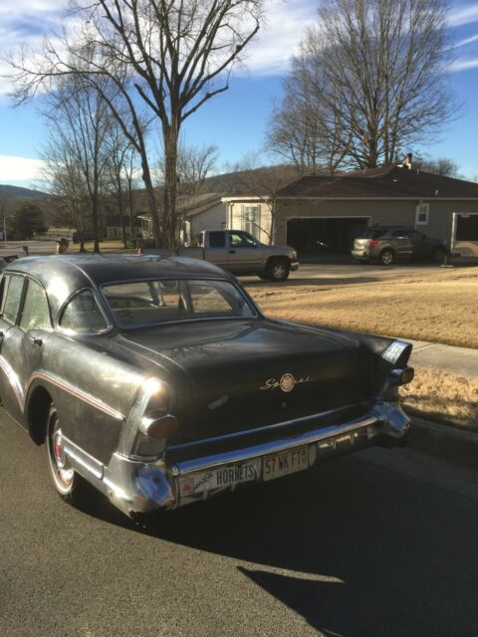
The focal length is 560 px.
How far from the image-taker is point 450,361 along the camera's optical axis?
6.75m

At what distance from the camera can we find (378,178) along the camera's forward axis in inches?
1320

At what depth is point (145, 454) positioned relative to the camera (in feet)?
9.15

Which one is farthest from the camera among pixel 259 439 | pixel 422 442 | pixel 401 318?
pixel 401 318

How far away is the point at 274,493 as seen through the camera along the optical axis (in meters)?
3.90

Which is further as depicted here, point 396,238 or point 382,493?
point 396,238

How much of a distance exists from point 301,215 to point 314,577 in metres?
27.8

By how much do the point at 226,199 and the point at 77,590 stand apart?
101 feet

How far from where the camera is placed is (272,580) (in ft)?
9.35

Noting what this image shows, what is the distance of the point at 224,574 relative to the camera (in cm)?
290

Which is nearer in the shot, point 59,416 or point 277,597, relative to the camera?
point 277,597

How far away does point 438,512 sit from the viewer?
3.55m

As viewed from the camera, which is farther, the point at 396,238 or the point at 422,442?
the point at 396,238

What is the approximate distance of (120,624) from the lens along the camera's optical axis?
251 centimetres

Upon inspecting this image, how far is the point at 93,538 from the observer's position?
3252mm

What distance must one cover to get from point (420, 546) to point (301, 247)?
3182 centimetres

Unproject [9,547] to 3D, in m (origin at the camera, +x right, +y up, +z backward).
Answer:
(-1.30, -1.30, -3.15)

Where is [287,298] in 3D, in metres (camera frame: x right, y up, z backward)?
(1.18, 0.50, -13.61)

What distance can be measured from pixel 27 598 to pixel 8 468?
170 cm

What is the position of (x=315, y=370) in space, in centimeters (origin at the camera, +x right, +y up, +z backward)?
(46, -32, -337)

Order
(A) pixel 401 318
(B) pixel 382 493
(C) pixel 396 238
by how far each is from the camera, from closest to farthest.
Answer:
(B) pixel 382 493 → (A) pixel 401 318 → (C) pixel 396 238

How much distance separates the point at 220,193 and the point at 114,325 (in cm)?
5414

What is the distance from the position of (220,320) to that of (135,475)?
5.56ft
